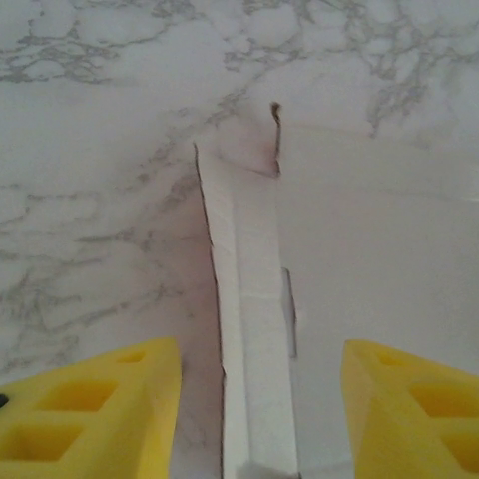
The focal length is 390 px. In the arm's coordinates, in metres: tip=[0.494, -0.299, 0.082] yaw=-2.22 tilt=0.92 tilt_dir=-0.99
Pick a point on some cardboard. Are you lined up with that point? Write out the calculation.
Cardboard: at (435, 256)
Spot straight below the gripper: (193, 363)
Gap right in the picture ≈ 0.135 m
Gap up in the picture ≈ 0.061 m
Picture right, in the arm's axes = (cos(yaw), sin(yaw)) = (cos(-2.22), sin(-2.22)) = (-0.605, -0.797)
Picture up, in the arm's axes = (-sin(yaw), cos(yaw)) = (0.797, -0.605)
Move = gap right * picture right + gap up * picture up = 0.135 * (-0.605, -0.797) + 0.061 * (0.797, -0.605) = (-0.033, -0.145) m
New position = tip + move = (0.494, -0.299) + (-0.033, -0.145) = (0.461, -0.444) m
Length of the move = sqrt((-0.033)^2 + (-0.145)^2) = 0.149 m
Lined up (within 0.02 m)? 0.149 >= 0.02, so no
